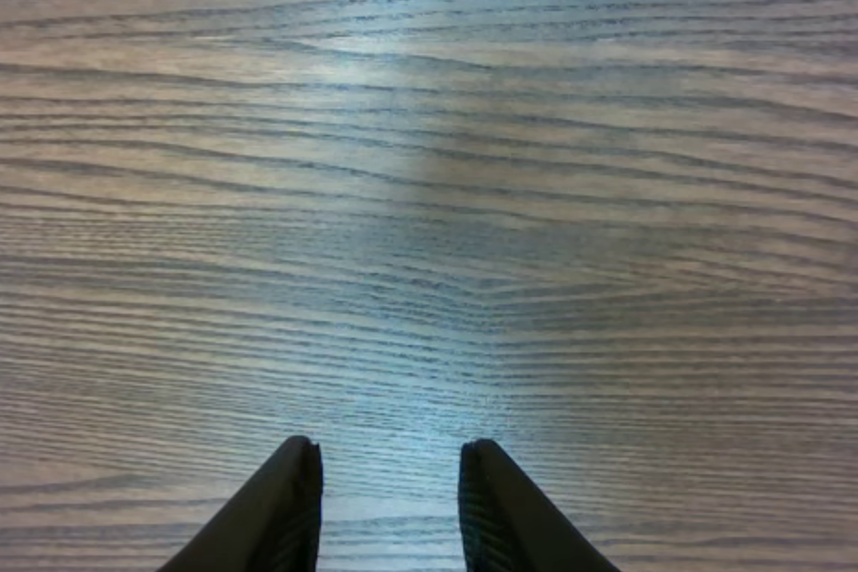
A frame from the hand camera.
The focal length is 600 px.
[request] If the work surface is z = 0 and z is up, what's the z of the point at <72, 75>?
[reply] 0.000 m
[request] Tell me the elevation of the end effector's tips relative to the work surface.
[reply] 0.104 m
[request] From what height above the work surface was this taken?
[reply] 0.182 m
